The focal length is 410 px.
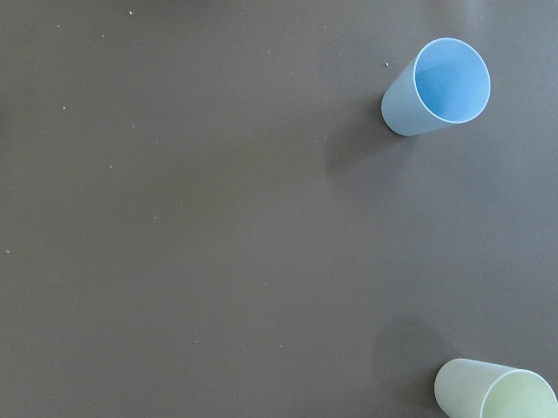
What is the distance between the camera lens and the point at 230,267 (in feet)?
1.20

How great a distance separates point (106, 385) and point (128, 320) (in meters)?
0.05

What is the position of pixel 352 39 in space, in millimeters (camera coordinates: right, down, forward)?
(75, -176, 415)

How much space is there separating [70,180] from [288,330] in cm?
23.2

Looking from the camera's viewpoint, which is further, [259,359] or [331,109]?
[331,109]

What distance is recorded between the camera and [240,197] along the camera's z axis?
37.4 centimetres

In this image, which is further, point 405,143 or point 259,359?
point 405,143

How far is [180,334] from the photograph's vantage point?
1.152ft

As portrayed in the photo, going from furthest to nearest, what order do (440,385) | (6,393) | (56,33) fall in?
(440,385) → (56,33) → (6,393)

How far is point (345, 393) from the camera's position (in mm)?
375

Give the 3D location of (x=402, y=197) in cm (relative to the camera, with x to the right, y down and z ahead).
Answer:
(12.3, -1.4, 40.8)

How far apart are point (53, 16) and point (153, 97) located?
111 mm

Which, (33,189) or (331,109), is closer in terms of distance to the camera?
(33,189)

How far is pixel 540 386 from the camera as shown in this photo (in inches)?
13.42

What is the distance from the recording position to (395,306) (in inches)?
15.50

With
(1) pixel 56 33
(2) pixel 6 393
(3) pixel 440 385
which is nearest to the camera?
(2) pixel 6 393

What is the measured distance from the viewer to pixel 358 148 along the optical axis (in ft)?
1.32

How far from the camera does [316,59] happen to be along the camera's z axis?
405 millimetres

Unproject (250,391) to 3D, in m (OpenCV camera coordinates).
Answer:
(-0.025, 0.159, 0.358)

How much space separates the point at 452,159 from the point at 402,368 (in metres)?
0.22

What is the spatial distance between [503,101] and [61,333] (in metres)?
0.49

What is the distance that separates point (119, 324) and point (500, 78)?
0.46 m

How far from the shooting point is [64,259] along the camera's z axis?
33.9 cm
